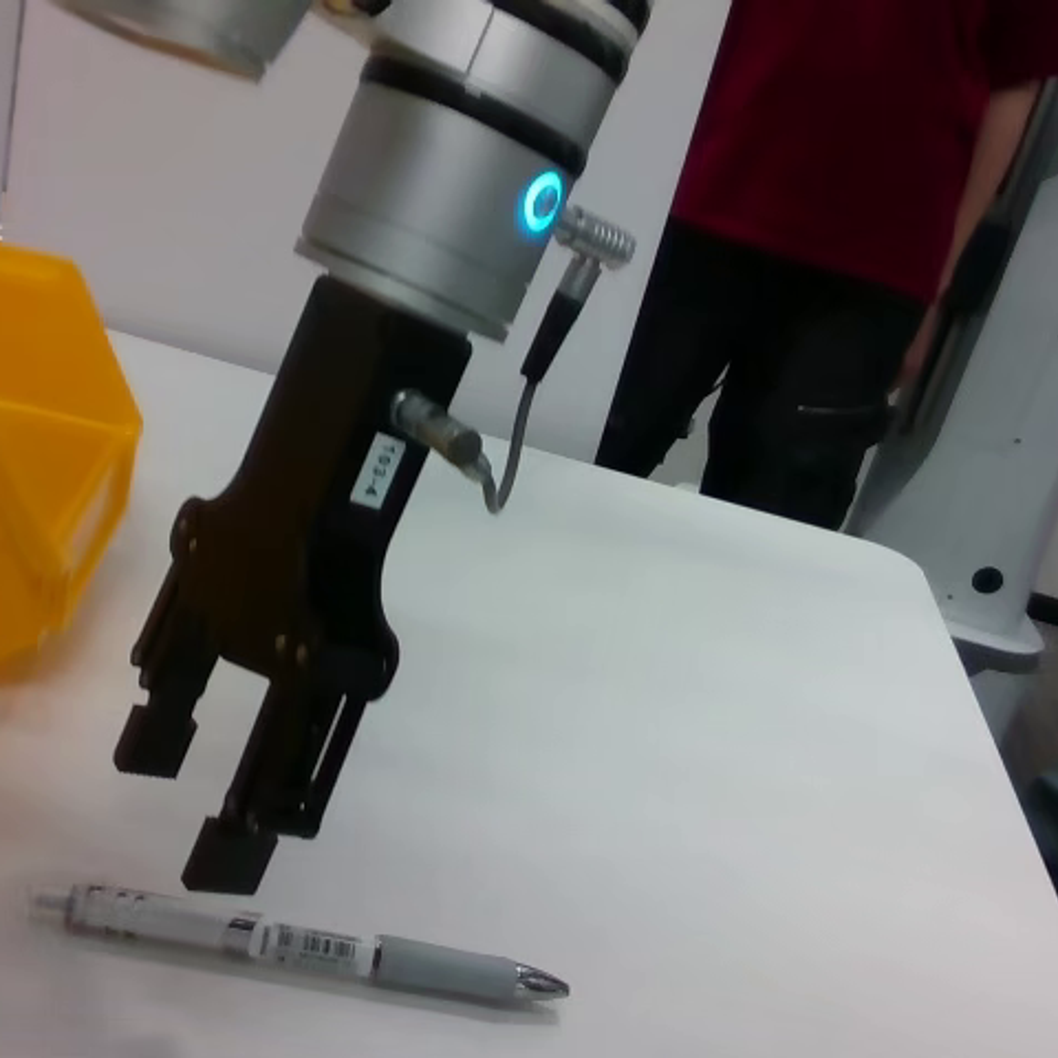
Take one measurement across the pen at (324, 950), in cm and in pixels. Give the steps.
Real size: about 15.0 cm
Edge pixels: (33, 899), (569, 993)
Size in the image = sqrt((569 - 33)^2 + (993 - 899)^2) = 544 px
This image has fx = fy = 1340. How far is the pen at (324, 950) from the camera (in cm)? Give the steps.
Depth = focal length * real size / size in the image = 1340 * 15.0 / 544 = 36.9 cm
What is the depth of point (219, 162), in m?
0.830
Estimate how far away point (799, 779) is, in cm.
52.9
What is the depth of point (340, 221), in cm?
29.2
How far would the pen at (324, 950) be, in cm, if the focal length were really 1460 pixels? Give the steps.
Depth = focal length * real size / size in the image = 1460 * 15.0 / 544 = 40.3 cm
